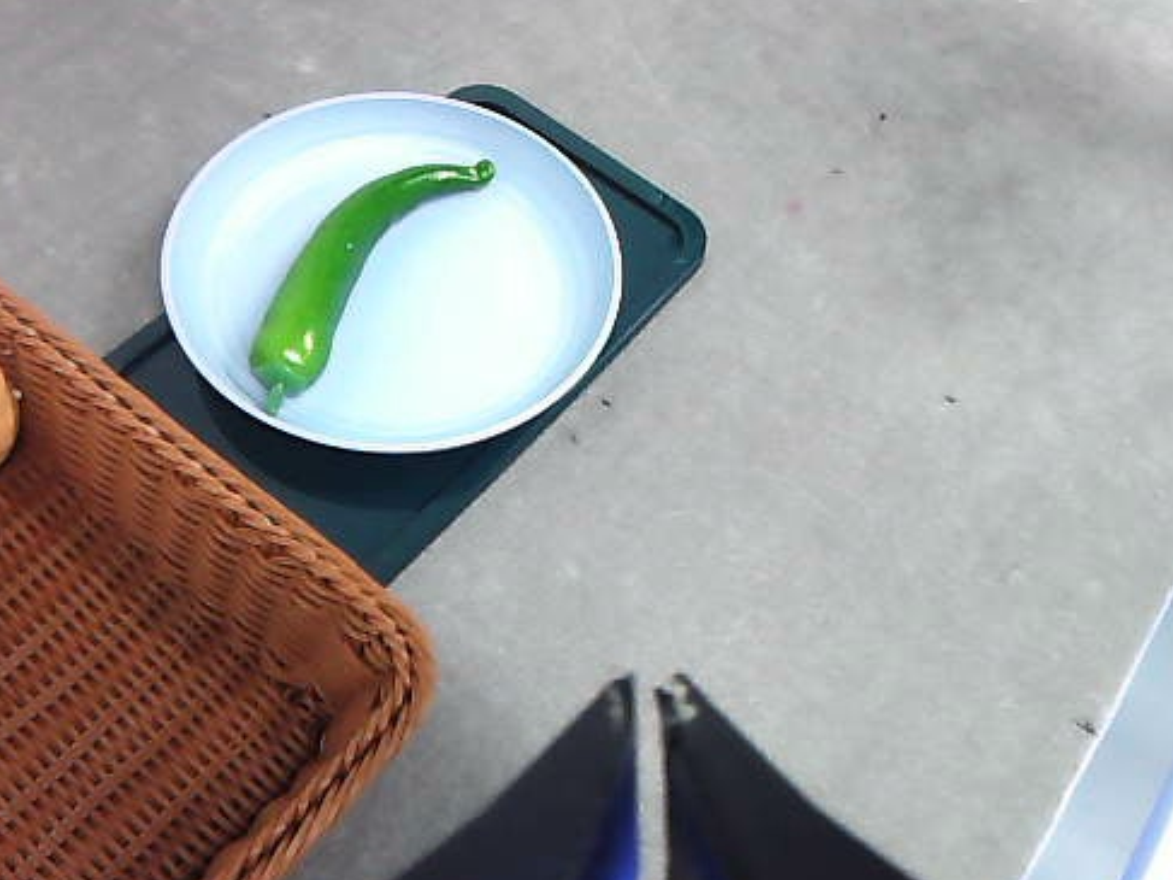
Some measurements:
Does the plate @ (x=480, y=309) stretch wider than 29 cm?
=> No.
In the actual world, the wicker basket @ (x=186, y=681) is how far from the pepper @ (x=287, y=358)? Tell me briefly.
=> The wicker basket @ (x=186, y=681) and the pepper @ (x=287, y=358) are 14.0 cm apart.
